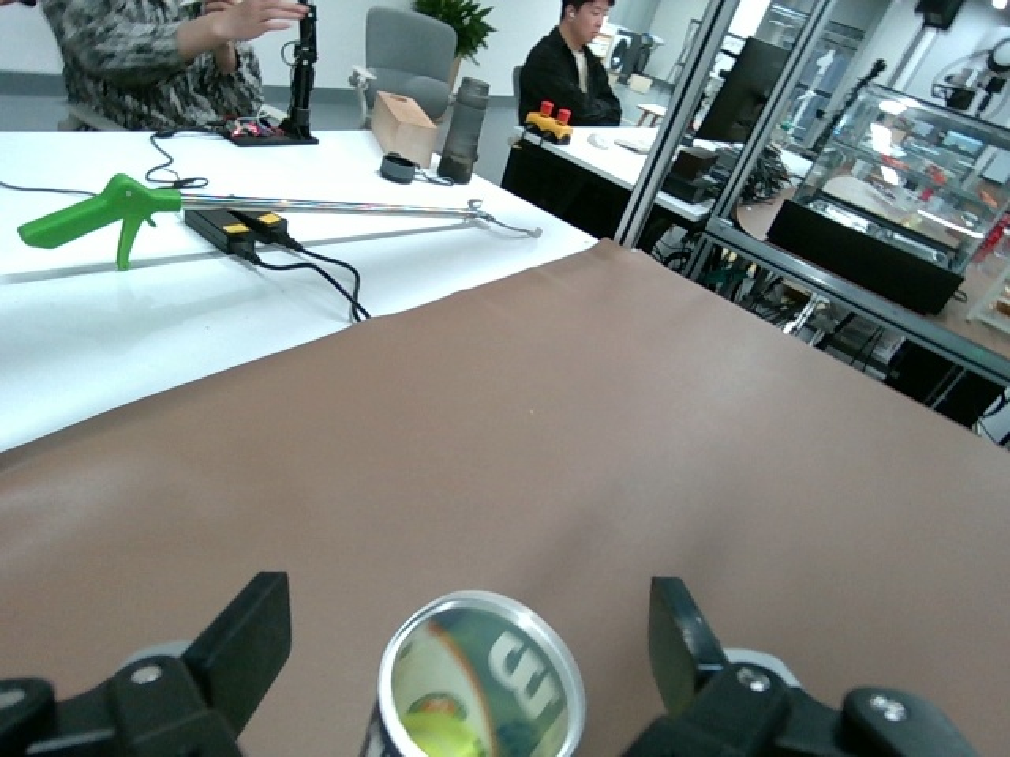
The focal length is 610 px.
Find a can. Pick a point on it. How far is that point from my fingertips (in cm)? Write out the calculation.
Where the fingertips would meet: pixel (471, 616), depth ≈ 16.4 cm
Can: pixel (478, 678), depth ≈ 27.0 cm
Ahead = object depth - fingertip depth = 27.0 - 16.4 = 10.6 cm
Right of the fingertips ≈ -0.3 cm
Down from the fingertips ≈ 6.8 cm
Straight-line distance = √(ahead² + right² + down²) = √(10.6² + (-0.3)² + 6.8²) = 12.6 cm
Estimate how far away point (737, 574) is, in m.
0.613
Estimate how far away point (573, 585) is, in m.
0.540
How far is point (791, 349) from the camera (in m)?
1.145
